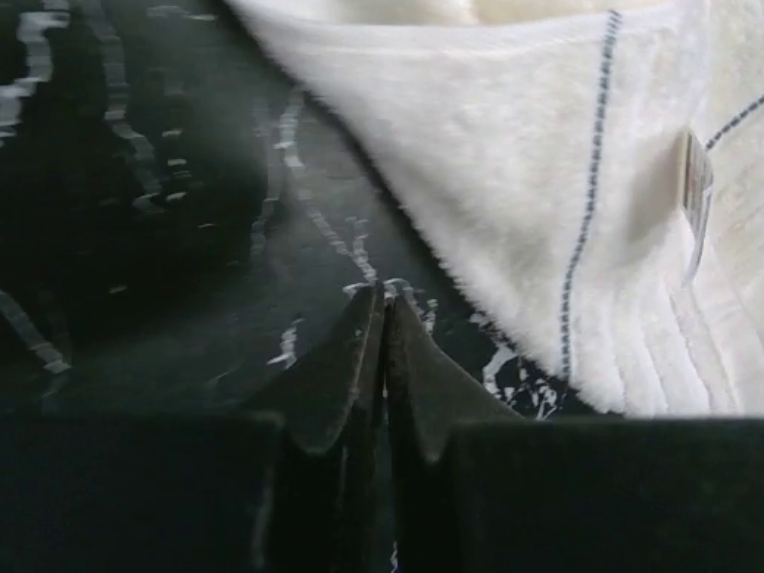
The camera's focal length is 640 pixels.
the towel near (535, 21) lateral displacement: 3.6cm to the right.
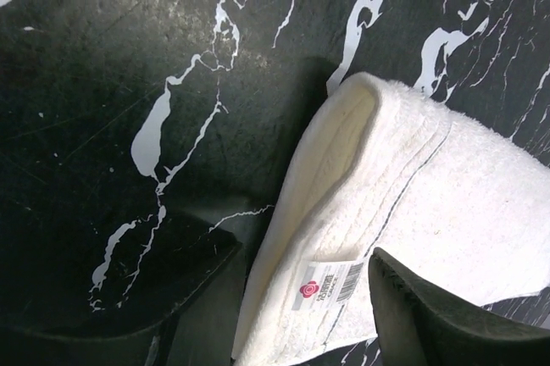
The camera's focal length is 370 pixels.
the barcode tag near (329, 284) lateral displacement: 1.2cm to the right.
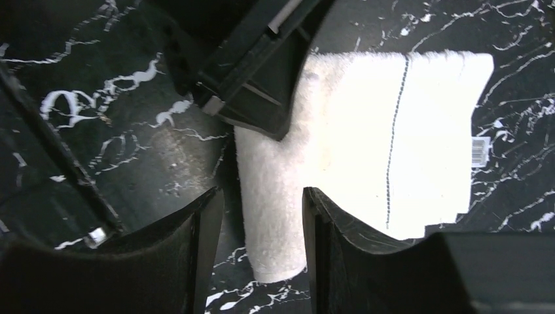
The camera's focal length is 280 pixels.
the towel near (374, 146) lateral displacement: 8.9cm to the right.
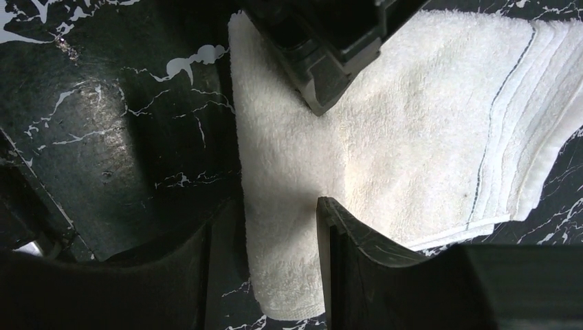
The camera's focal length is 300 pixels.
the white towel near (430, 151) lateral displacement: 9.6cm to the right.
